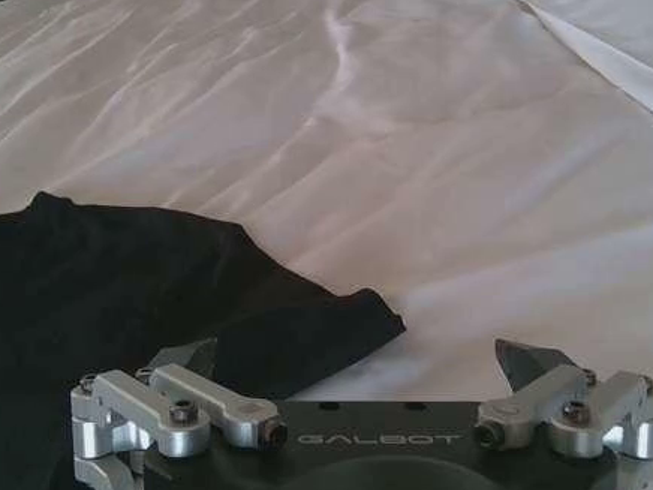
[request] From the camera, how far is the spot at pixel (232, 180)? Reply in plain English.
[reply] The range from the camera to the spot at pixel (232, 180) is 0.468 meters.
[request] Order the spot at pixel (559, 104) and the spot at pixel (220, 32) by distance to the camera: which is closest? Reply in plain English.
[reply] Weighing the spot at pixel (559, 104) against the spot at pixel (220, 32) for camera distance, the nearer is the spot at pixel (559, 104).
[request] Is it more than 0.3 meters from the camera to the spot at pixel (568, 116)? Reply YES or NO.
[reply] YES.
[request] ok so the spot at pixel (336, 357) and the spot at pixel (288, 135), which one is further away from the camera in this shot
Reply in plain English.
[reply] Comparing how far the spot at pixel (336, 357) and the spot at pixel (288, 135) are from the camera, the farther is the spot at pixel (288, 135).
